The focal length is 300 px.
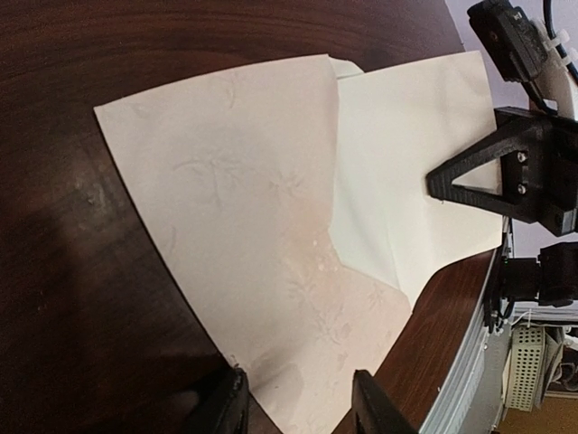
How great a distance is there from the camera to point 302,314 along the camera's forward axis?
0.381ft

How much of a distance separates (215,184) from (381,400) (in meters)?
0.081

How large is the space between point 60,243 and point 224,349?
60 mm

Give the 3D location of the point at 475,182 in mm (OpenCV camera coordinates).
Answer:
(114, -28, 170)

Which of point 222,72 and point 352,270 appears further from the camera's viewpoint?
point 352,270

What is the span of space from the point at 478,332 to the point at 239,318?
1.155 feet

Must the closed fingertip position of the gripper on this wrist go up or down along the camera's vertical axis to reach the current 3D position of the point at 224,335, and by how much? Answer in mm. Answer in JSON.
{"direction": "up", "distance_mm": 18}

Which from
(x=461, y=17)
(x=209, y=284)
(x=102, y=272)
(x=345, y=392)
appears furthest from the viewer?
(x=461, y=17)

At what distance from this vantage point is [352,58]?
0.154 meters

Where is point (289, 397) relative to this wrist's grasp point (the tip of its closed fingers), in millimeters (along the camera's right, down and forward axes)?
(-4, 16, 16)

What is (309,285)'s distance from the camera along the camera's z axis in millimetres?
119

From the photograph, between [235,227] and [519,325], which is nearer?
[235,227]

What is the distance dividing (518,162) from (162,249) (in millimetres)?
190

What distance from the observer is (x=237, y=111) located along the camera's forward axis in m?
0.100

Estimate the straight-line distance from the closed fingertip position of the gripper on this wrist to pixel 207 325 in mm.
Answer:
37

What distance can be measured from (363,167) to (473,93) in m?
0.087

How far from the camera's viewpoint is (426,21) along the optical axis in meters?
0.274

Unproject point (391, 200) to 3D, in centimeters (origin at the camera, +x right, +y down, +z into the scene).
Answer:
(5.3, -1.4, 16.5)

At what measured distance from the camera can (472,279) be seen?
0.299 m

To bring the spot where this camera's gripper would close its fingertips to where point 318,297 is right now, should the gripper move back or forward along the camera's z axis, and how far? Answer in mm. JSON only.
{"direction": "forward", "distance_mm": 29}

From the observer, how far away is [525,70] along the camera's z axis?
0.124 m

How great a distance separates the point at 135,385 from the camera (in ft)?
0.234

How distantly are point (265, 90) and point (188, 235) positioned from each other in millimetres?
62

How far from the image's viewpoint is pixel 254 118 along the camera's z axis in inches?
4.12

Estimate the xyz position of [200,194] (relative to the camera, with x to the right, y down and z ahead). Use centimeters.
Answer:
(-2.9, -1.0, 9.0)

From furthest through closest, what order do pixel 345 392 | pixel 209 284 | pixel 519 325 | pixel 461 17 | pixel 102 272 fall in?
pixel 519 325 → pixel 461 17 → pixel 345 392 → pixel 209 284 → pixel 102 272

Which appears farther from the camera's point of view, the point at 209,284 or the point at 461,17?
the point at 461,17
